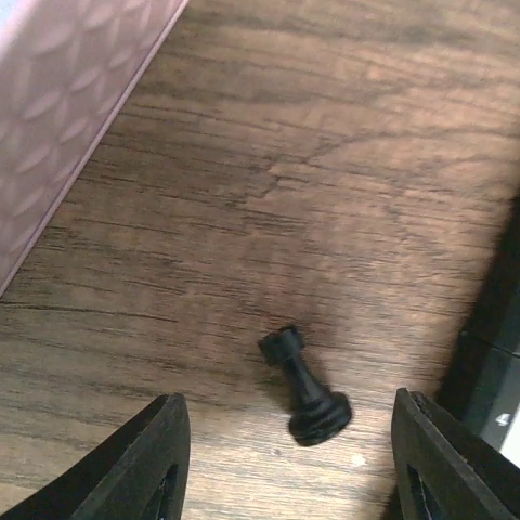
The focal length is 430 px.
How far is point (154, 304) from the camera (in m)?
0.11
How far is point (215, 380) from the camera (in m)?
0.11
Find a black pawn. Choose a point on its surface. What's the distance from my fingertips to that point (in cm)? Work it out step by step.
Where the fingertips would meet: pixel (291, 418), depth: about 9.5 cm
Black pawn: pixel (322, 414), depth: about 11.1 cm
Ahead = object depth - fingertip depth = 11.1 - 9.5 = 1.6 cm
Right of the fingertips: about 0.8 cm
Down from the fingertips: about 0.5 cm
Distance = sqrt(ahead^2 + right^2 + down^2) = sqrt(1.6^2 + 0.8^2 + 0.5^2) = 1.9 cm
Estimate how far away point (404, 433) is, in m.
0.08
